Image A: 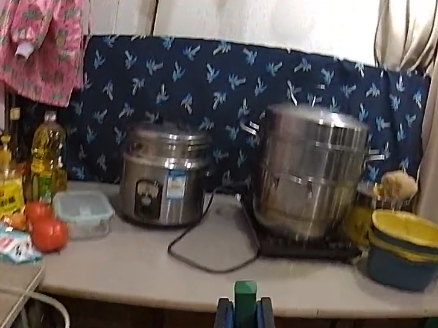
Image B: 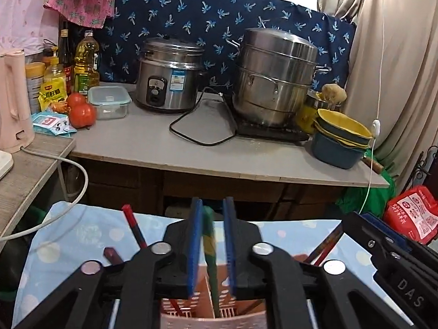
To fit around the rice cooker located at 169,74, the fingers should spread 22cm.
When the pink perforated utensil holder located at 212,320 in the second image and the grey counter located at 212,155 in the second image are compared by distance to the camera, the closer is the pink perforated utensil holder.
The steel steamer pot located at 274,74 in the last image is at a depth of 70cm.
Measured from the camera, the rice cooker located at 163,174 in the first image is 91cm away.
